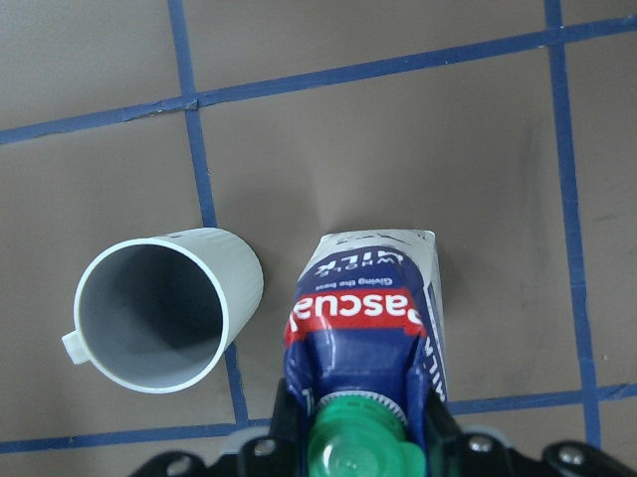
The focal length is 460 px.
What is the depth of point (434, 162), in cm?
30.1
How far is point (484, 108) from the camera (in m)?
0.294
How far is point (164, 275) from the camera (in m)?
0.323
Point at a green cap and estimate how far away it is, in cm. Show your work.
Location: (356, 439)
Edges: (310, 436), (405, 436)
Size in the image = 405 - 310 = 95 px
Actual size ≈ 2.8 cm
Depth = focal length * actual size / size in the image = 460 * 2.8 / 95 = 13.6 cm
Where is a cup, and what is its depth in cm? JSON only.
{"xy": [162, 303], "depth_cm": 32.2}
